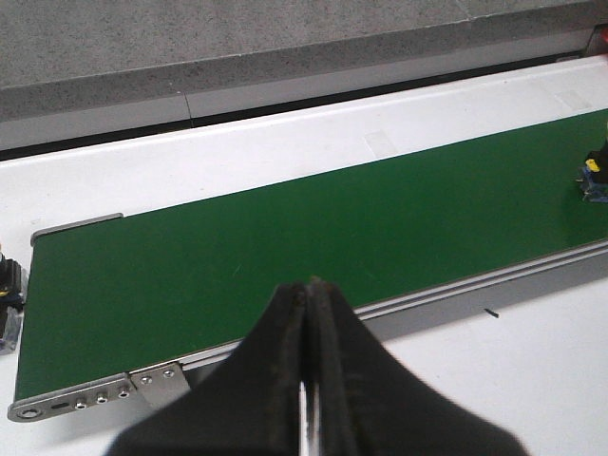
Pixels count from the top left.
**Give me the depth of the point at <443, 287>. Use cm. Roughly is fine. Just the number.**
36

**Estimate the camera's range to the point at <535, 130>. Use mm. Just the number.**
477

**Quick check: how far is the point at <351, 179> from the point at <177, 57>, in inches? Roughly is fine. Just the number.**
10

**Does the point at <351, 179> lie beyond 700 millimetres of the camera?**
no

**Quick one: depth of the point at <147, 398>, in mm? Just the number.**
349

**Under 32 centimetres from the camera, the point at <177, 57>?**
no

